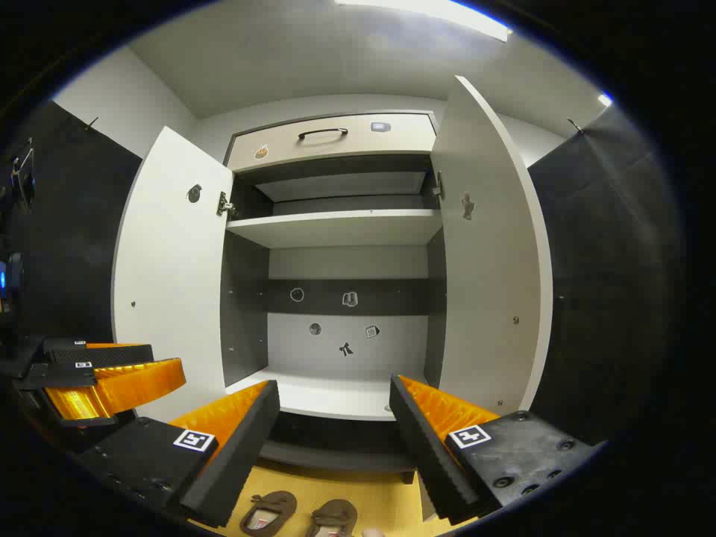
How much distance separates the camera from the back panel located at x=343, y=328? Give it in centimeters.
69.3

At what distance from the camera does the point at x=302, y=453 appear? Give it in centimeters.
39.1

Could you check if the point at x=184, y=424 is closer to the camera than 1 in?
no

